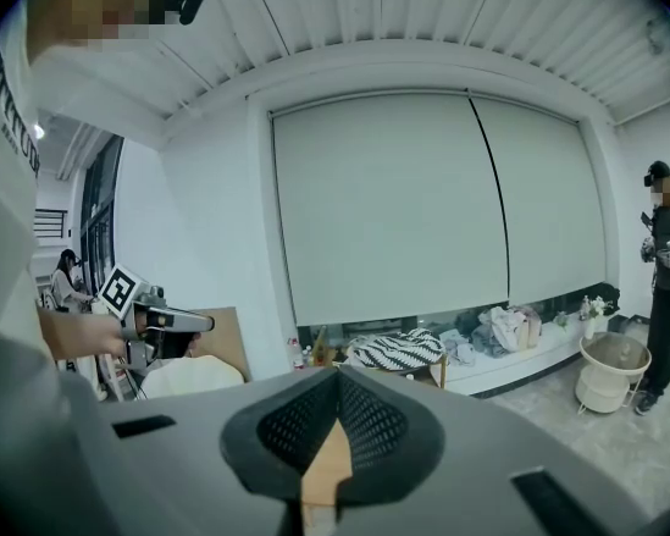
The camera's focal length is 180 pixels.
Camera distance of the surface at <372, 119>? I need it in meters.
1.238 m
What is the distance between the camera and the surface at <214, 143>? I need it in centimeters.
126.5 cm
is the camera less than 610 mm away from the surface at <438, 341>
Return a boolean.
false
